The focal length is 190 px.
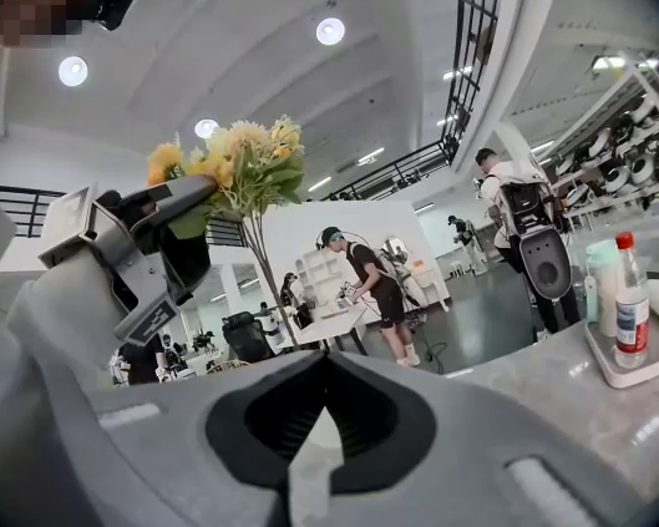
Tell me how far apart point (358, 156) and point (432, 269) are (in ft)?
20.640

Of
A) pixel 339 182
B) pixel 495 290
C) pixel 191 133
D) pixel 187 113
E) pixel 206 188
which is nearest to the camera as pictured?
pixel 206 188

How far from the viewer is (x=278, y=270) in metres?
4.374

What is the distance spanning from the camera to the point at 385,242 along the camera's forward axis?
3.477 meters

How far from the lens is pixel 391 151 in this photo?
24.222 ft

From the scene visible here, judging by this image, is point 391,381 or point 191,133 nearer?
point 391,381

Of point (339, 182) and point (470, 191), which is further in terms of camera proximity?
point (339, 182)

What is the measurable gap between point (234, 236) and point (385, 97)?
640.9 cm

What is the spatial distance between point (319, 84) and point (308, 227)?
164.85 inches

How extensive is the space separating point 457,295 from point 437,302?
51.9cm

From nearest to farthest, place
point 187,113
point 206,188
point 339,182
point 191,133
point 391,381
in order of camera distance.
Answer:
point 391,381 → point 206,188 → point 187,113 → point 191,133 → point 339,182

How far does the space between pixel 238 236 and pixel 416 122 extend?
22.338 ft

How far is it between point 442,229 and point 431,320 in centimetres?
346.2

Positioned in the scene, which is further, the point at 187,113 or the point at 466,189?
the point at 466,189

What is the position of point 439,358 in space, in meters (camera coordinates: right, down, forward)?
(1.192, 1.032, 1.774)

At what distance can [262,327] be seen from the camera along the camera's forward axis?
239.5 cm

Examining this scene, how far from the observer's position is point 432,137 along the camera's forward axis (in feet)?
20.811

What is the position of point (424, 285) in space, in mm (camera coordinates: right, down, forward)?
(1704, 409, 3191)

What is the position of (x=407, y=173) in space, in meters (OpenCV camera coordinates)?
(2.358, -2.662, 5.071)

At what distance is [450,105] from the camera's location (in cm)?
295.0

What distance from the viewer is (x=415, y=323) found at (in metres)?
2.889

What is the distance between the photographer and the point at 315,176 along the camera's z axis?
791.0 cm

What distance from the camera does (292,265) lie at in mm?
4199
